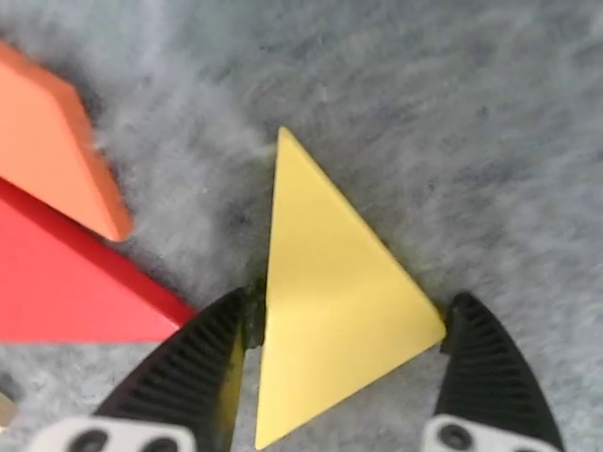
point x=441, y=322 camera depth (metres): 0.109
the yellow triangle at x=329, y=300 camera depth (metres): 0.108
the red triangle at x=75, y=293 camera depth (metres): 0.110
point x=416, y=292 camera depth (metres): 0.106
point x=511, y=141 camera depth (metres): 0.092
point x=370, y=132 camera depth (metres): 0.094
